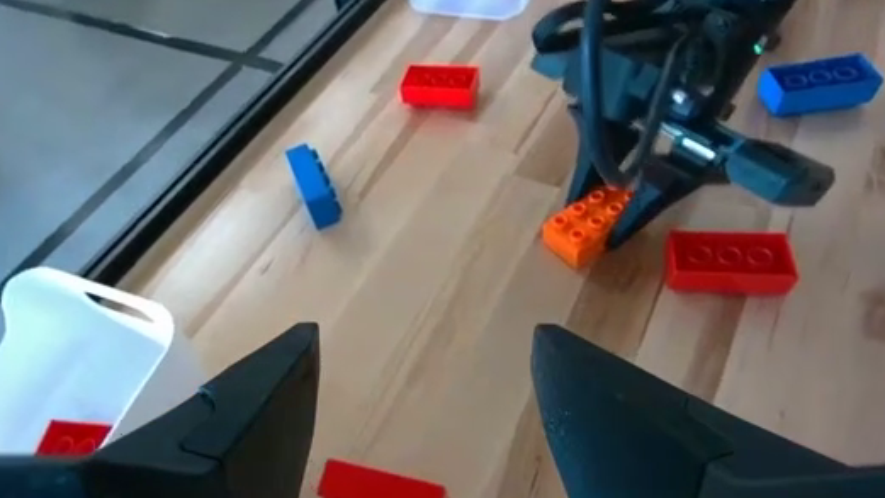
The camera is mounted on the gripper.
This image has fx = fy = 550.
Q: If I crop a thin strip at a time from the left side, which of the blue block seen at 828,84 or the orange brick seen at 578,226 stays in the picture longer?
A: The blue block.
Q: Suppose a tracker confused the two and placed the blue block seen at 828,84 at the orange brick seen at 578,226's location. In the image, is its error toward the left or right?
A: Left.
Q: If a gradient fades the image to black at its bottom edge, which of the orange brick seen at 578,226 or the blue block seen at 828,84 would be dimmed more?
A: The orange brick.
